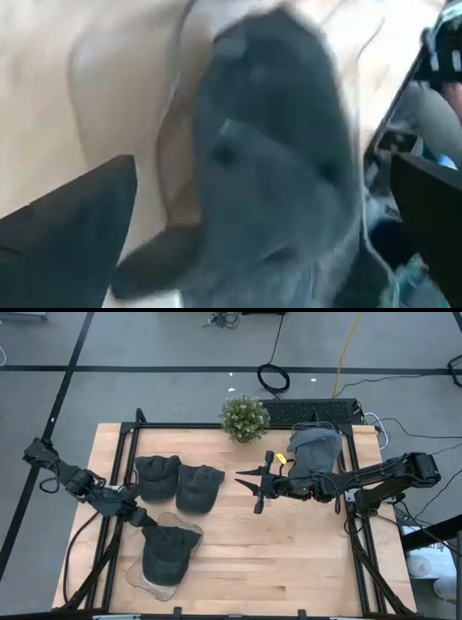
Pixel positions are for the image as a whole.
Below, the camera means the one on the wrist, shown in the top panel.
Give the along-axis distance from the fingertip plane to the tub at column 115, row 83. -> 11.6 centimetres
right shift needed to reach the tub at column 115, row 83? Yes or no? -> no
